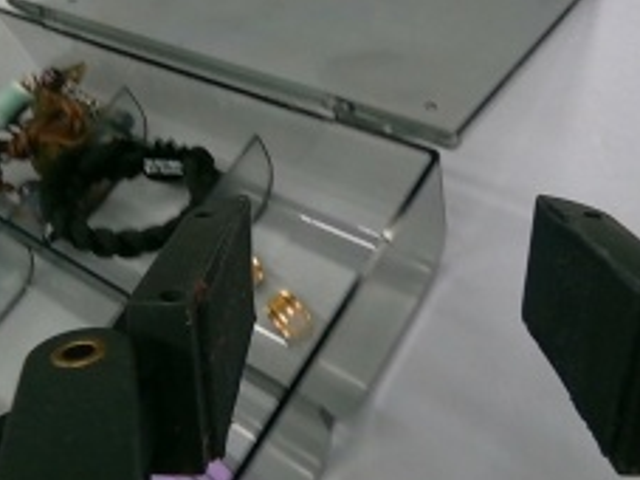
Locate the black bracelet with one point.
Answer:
(114,190)

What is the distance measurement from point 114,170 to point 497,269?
12.4cm

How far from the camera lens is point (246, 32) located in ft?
0.818

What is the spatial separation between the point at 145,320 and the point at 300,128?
10.4 centimetres

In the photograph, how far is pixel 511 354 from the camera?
0.157 metres

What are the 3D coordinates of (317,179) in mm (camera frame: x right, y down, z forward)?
(-1, -19, 193)

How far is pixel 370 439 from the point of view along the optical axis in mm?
155

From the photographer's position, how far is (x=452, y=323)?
0.542ft

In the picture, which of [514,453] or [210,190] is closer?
[514,453]

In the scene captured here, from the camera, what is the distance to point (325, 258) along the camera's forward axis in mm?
183

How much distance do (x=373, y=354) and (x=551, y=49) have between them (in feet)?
0.407

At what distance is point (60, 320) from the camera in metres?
0.196

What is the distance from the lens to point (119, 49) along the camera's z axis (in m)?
0.193

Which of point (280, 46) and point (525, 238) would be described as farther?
point (280, 46)

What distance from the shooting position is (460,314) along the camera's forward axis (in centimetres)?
16.6

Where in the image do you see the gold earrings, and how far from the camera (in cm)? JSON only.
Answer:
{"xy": [283, 309], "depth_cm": 17.2}

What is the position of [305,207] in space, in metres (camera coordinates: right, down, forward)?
(-0.004, -0.010, 0.194)

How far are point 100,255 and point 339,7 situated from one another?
0.138 metres

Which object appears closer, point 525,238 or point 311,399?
point 311,399
